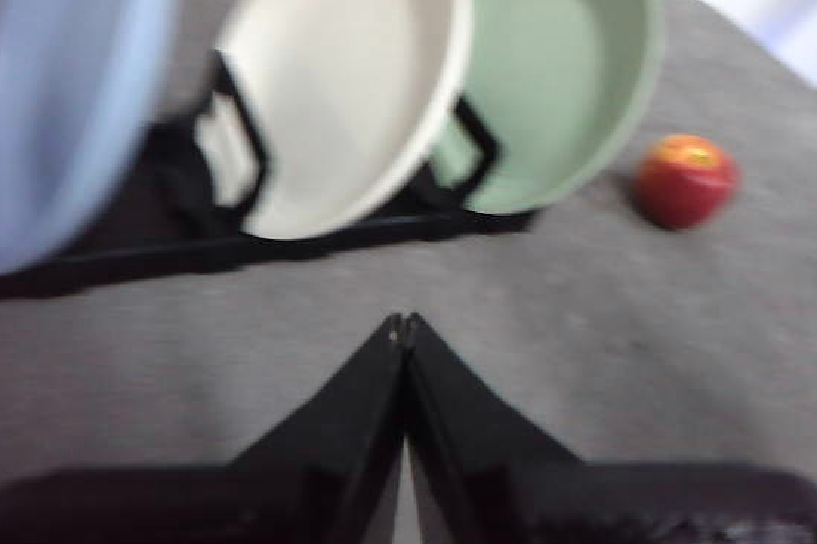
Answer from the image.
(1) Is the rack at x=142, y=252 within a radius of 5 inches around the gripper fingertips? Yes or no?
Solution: No
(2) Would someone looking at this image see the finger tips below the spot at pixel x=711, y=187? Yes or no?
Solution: Yes
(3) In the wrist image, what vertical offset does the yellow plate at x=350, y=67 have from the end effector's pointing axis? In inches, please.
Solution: 0.2 up
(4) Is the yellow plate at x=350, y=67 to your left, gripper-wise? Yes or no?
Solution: Yes
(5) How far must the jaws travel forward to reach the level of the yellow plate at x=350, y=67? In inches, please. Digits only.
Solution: 11.4
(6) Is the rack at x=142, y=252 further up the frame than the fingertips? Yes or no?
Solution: Yes
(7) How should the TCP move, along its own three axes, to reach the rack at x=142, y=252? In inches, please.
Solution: 5.4 left, 3.1 down, 8.3 forward
